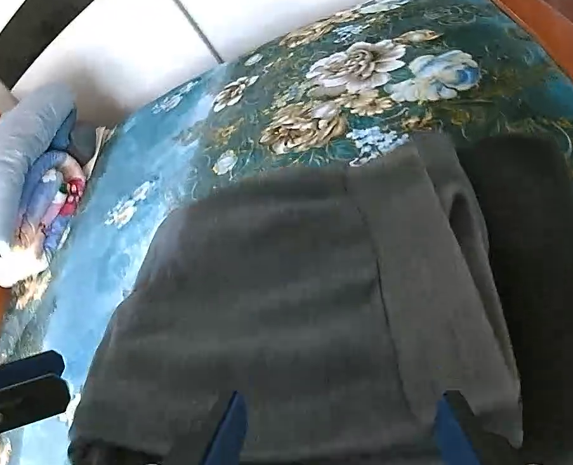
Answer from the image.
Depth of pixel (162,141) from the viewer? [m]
Approx. 1.200 metres.

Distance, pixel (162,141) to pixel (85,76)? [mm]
Approx. 895 millimetres.

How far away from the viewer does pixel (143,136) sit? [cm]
Approx. 133.5 centimetres.

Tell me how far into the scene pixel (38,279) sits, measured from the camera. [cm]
Approx. 120.9 centimetres.

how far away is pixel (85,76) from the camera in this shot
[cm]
Approx. 164.4 centimetres.

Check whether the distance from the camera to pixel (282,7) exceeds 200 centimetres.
No.

